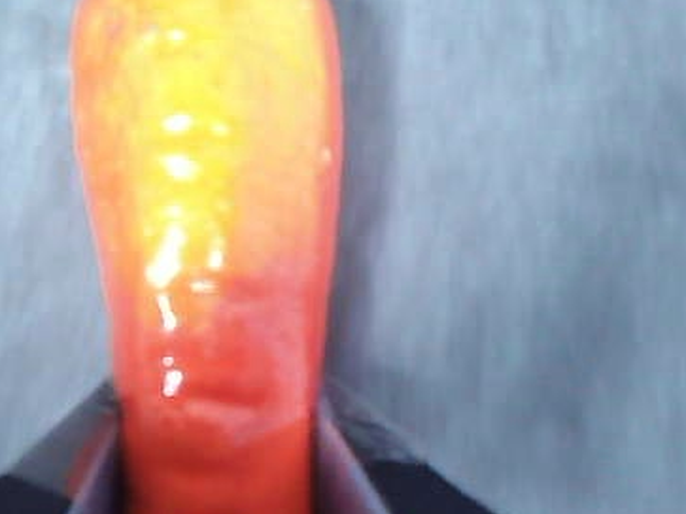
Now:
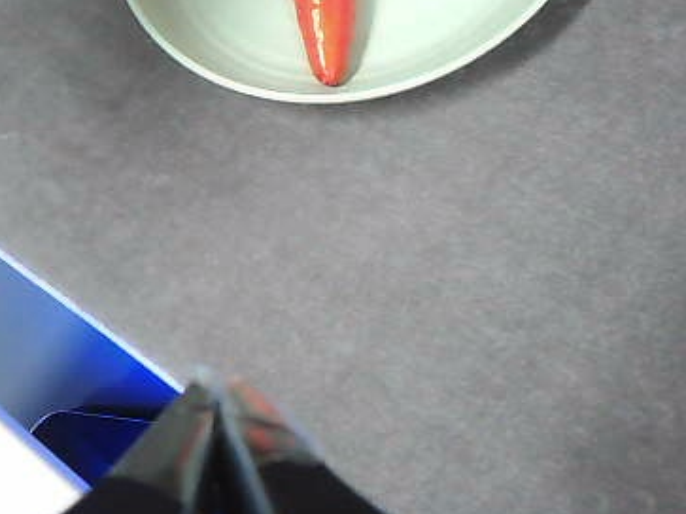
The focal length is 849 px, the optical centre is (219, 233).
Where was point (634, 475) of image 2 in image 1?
out of view
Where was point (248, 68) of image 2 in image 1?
out of view
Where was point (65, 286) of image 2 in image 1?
out of view
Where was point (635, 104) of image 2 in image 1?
out of view
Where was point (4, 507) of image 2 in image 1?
out of view
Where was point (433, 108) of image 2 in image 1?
out of view
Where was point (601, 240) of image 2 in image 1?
out of view
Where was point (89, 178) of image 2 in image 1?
out of view
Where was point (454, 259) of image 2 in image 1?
out of view
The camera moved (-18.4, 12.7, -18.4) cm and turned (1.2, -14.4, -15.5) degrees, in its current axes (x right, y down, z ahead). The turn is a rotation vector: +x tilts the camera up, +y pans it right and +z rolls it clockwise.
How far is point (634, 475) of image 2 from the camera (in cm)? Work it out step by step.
Same point in image 1: out of view, so can't triangulate
Depth by eye ≈ 27.6 cm
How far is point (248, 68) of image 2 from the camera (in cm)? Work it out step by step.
Same point in image 1: out of view, so can't triangulate
Depth by eye ≈ 35.3 cm
